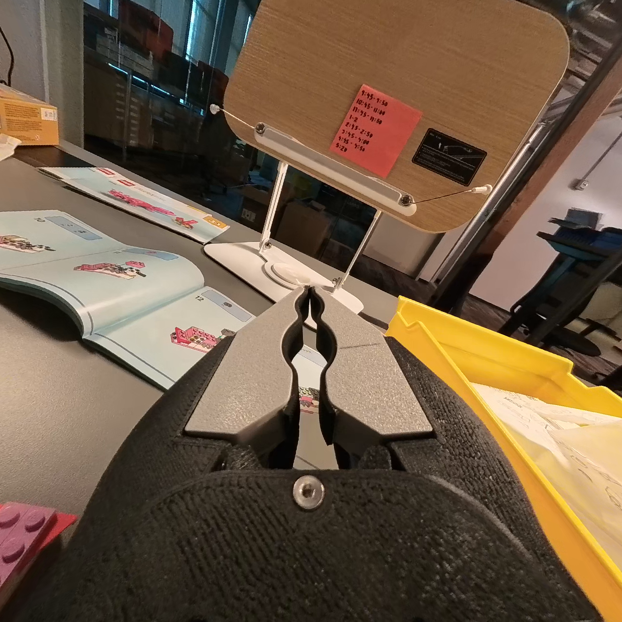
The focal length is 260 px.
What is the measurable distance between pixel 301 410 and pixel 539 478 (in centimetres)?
14.4

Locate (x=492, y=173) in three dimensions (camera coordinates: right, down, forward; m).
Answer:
(0.200, -0.151, 0.288)

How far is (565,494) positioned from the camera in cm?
13.1

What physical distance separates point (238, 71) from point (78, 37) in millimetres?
3617

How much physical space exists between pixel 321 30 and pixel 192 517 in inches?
17.45

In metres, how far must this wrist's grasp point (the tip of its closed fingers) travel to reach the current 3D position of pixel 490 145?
0.29

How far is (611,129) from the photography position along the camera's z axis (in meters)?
3.45

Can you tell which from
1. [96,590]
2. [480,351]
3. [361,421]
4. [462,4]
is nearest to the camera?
[96,590]

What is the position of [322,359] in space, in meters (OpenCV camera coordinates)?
(0.012, 0.050, 0.269)

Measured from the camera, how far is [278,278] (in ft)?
1.22

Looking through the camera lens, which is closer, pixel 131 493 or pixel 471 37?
pixel 131 493

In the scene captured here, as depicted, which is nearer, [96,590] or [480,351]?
[96,590]

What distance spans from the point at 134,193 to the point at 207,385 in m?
0.48

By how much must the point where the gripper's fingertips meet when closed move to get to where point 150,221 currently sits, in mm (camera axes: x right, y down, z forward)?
(-228, -114, 219)

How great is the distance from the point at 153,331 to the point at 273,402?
6.92 inches

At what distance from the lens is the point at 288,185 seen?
318.9 cm

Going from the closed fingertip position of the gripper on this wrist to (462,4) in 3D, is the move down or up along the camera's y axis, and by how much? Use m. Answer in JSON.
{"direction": "up", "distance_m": 0.309}

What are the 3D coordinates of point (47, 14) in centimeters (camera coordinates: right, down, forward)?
(-213.4, -239.8, 211.0)

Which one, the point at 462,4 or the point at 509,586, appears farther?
the point at 462,4

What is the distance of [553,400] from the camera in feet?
0.86

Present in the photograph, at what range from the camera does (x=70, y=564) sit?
0.04m

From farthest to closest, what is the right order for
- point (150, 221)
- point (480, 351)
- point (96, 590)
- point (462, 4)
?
point (150, 221) → point (462, 4) → point (480, 351) → point (96, 590)

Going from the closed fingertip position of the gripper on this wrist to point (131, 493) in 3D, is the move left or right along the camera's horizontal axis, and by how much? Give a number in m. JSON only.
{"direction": "left", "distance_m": 0.036}

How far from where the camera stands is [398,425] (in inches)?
2.59

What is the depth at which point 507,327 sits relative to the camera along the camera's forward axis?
202.6 cm

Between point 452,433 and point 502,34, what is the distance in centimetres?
41.4

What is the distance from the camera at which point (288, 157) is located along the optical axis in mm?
312
